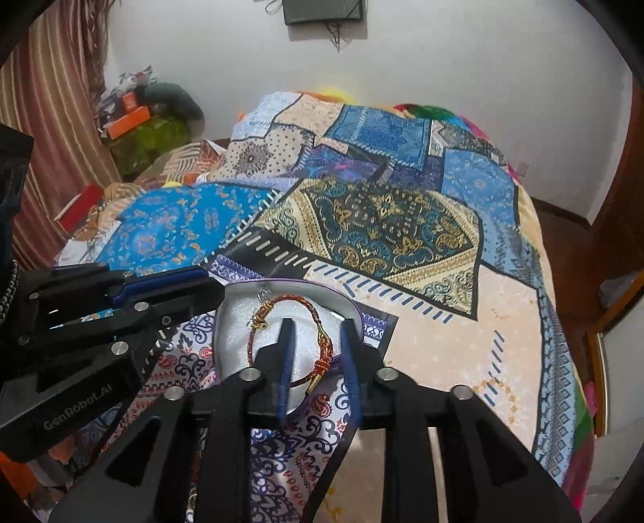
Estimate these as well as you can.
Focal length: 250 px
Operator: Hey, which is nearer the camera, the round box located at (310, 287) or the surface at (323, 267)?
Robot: the round box located at (310, 287)
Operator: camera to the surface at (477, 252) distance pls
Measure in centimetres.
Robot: about 22.9 cm
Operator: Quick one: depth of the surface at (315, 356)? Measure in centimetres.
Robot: about 14.1 cm
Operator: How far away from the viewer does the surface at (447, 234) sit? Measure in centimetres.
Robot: about 23.6 cm
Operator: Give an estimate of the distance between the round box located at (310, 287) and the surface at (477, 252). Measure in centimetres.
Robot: about 19.3 cm
